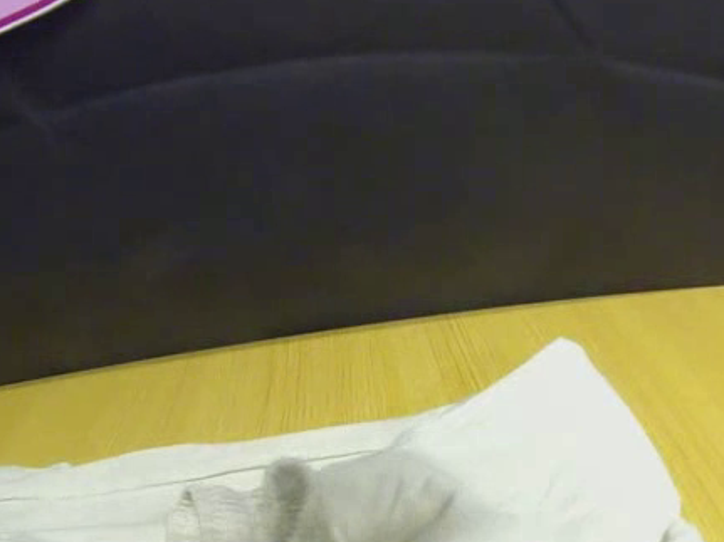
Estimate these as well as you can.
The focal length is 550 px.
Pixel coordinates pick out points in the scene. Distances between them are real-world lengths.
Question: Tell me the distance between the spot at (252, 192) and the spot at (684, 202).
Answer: 339 mm.

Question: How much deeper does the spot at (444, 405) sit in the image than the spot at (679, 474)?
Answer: 83 mm.

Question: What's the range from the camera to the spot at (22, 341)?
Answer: 399 mm.

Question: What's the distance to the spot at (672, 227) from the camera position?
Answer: 405 mm.

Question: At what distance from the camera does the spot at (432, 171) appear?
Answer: 353 mm.

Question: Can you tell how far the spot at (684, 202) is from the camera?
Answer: 389 mm.

